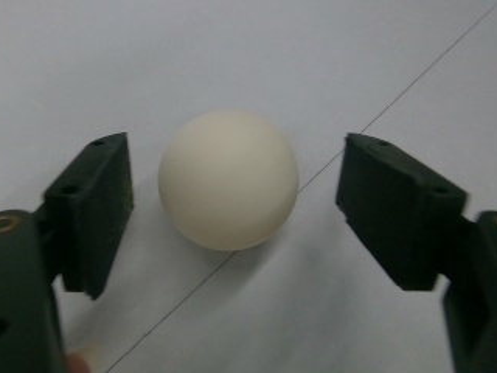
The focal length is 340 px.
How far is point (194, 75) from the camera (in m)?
0.13
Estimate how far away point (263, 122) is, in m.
0.09
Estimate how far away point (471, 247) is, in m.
0.06
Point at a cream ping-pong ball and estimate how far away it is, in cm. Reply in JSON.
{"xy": [229, 171], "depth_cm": 8.3}
